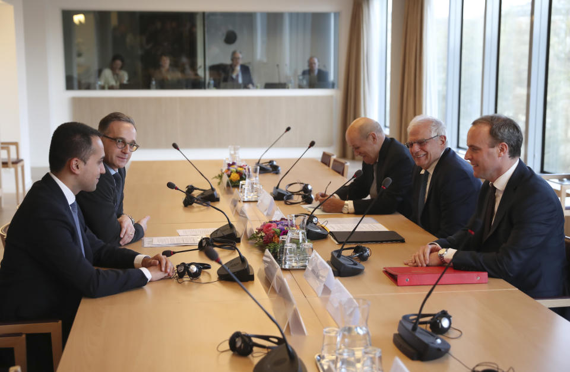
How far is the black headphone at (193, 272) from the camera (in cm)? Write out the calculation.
Edge pixels: (176, 267), (211, 267)
Real span parallel to the image plane ≈ 13.9 cm
Apparent span = 211 - 176 = 35 px
Focal length ≈ 580 px
Depth = focal length · real span / apparent span = 580 · 13.9 / 35 = 230.3 cm
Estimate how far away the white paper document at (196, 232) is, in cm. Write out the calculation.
Edge pixels: (176, 230), (217, 228)
Real span parallel to the image plane ≈ 21.2 cm
Apparent span = √((217 - 176)² + (230 - 228)²) = 41 px
Depth = focal length · real span / apparent span = 580 · 21.2 / 41 = 299.9 cm
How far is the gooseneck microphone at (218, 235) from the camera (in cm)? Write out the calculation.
Edge pixels: (172, 182), (223, 243)
Real span parallel to the image plane ≈ 38.8 cm
Apparent span = √((223 - 172)² + (243 - 182)²) = 80 px
Depth = focal length · real span / apparent span = 580 · 38.8 / 80 = 281.3 cm
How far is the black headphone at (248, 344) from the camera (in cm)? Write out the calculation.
Edge pixels: (229, 336), (283, 343)
Real span parallel to the image plane ≈ 15.3 cm
Apparent span = √((283 - 229)² + (343 - 336)²) = 54 px
Depth = focal length · real span / apparent span = 580 · 15.3 / 54 = 164.3 cm
